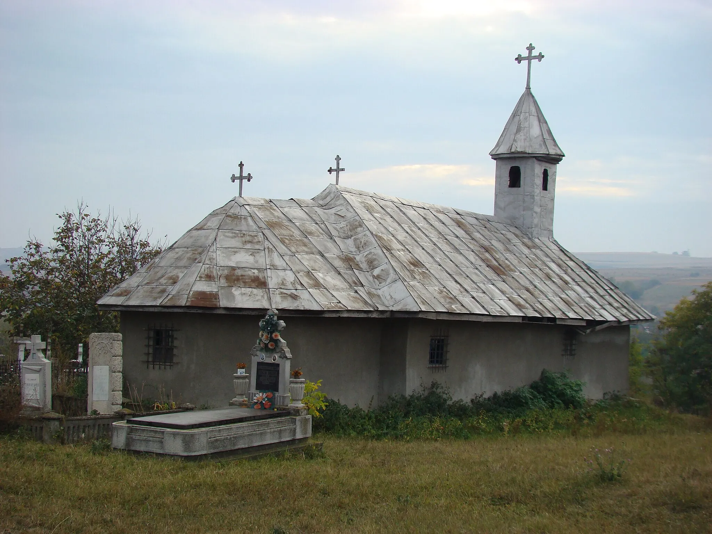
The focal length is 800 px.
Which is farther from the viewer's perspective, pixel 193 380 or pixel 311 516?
pixel 193 380

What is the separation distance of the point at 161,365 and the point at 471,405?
23.1 feet

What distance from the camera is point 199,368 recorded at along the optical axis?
1538 cm

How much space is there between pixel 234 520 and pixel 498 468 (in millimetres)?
4705

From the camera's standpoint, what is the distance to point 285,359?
13047 mm

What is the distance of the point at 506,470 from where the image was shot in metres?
12.0

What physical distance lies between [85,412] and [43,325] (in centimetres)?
928

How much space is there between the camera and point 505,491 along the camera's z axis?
35.7 ft

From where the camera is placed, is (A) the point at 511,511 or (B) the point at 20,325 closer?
(A) the point at 511,511

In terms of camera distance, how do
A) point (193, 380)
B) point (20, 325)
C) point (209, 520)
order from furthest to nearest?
point (20, 325) → point (193, 380) → point (209, 520)

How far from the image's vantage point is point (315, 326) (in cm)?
1605

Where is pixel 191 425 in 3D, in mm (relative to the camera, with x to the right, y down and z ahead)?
(-2321, 2232, 11289)

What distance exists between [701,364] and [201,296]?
22.3 metres

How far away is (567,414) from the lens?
18.5 meters

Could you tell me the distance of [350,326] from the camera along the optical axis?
16656 mm

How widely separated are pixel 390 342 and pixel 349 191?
200 inches

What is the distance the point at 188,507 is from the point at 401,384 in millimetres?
7923

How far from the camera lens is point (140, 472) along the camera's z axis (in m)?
10.3

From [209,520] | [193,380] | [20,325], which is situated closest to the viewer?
[209,520]

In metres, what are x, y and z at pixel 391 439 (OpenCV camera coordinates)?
(0.66, 3.16, 14.61)

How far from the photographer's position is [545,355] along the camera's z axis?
2117cm

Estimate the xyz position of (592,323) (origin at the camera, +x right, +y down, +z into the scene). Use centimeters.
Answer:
(649, 156, 2197)

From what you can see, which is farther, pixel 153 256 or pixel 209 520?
pixel 153 256
